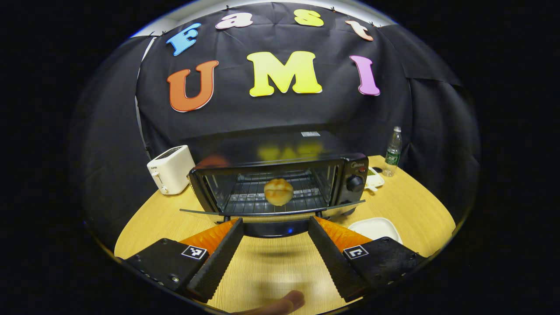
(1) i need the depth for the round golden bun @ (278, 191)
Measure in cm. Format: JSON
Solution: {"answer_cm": 29.1}
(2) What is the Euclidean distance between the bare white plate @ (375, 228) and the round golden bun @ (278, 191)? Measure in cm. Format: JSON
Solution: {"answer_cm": 26.1}
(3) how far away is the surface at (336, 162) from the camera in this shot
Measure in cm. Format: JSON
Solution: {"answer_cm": 21.4}
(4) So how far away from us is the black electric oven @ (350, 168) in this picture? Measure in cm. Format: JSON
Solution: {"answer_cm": 21.2}
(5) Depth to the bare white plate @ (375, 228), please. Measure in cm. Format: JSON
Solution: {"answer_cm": 23.4}
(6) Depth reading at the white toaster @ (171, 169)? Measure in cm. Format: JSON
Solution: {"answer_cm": 38.3}
